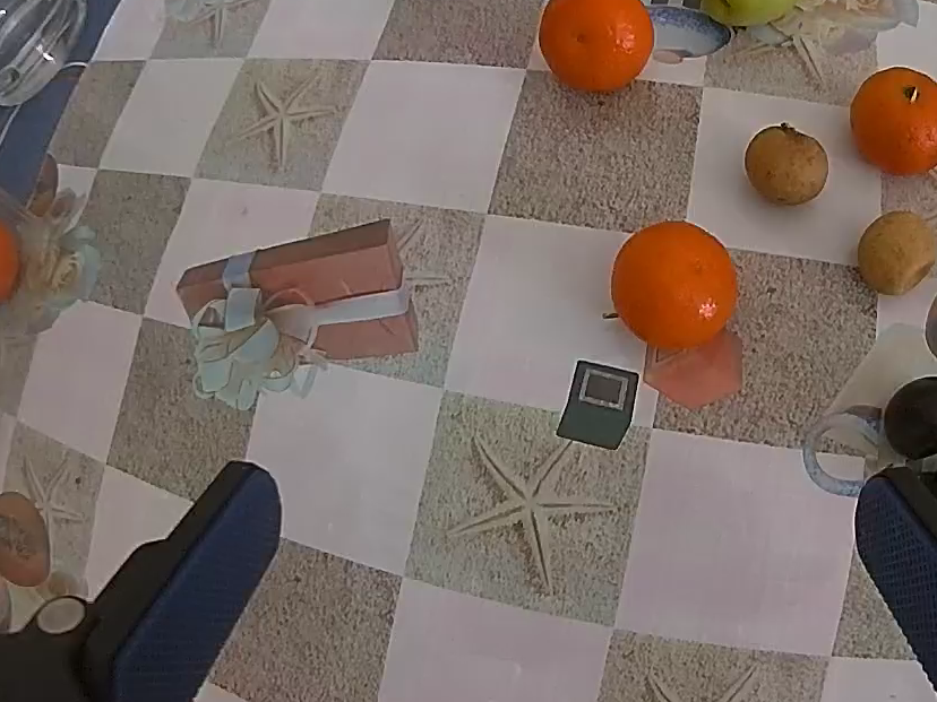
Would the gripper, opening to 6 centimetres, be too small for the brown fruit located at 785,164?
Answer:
No.
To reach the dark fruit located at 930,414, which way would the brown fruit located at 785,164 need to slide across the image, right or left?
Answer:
Right.
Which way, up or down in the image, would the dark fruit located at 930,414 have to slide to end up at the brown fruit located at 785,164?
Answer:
Up.
